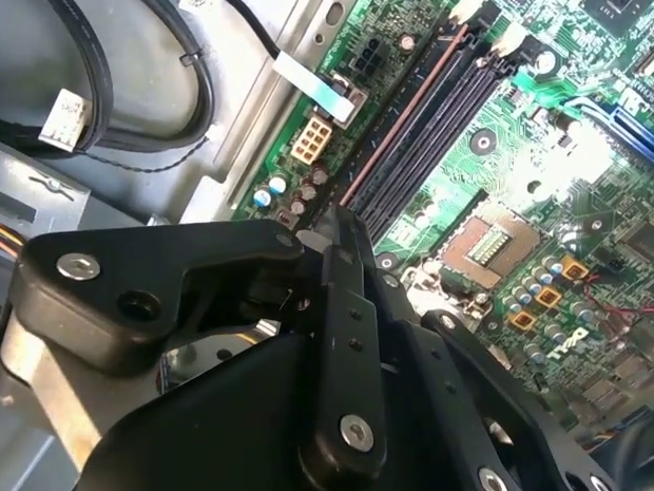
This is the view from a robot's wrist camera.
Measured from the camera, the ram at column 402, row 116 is 6.0 in away.
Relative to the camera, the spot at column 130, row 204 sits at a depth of 8.7 in.
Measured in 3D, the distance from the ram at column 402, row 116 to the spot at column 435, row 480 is 4.8 in.
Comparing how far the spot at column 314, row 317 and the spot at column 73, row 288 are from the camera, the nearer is the spot at column 73, row 288.
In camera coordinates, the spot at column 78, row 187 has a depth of 6.2 in.
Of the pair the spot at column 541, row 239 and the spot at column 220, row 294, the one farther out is the spot at column 541, row 239.
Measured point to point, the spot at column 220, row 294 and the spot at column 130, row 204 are 5.8 in apart.
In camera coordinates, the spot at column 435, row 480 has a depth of 2.6 in.
